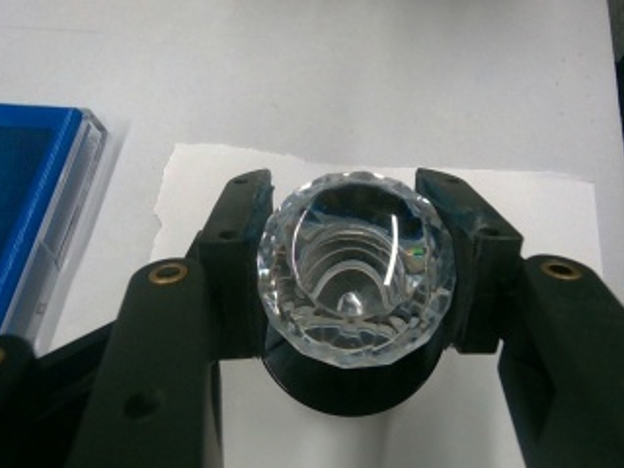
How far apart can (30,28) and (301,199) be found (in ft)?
0.571

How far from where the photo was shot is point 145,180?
6.12 inches

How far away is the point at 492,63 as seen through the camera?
15.9 centimetres

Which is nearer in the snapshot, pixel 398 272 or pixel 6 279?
pixel 398 272

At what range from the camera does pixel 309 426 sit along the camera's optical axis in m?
0.121

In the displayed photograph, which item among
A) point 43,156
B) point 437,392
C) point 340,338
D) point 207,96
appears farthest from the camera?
point 207,96

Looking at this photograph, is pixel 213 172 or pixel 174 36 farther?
pixel 174 36

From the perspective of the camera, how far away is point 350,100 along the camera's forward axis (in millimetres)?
159

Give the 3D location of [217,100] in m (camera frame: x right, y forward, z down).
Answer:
(-0.037, 0.165, -0.052)

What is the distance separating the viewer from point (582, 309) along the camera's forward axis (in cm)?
6.6

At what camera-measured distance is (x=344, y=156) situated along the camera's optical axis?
151 mm

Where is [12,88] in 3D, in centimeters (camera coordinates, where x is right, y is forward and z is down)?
(-12.5, 17.8, -6.1)

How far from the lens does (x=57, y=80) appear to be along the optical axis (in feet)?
0.581

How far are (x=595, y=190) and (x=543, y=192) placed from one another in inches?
0.68

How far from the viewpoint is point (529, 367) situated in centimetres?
7.1

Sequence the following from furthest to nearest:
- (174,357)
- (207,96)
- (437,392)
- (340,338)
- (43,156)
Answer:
(207,96), (43,156), (437,392), (340,338), (174,357)

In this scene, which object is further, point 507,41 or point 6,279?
point 507,41

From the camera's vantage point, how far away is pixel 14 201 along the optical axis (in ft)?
0.460

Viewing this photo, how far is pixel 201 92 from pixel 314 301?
4.50 inches

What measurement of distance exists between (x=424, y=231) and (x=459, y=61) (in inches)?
3.88

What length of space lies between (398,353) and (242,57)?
13.8 centimetres

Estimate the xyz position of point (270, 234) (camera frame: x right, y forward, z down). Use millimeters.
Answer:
(-9, 92, 0)

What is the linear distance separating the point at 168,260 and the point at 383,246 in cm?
4.8
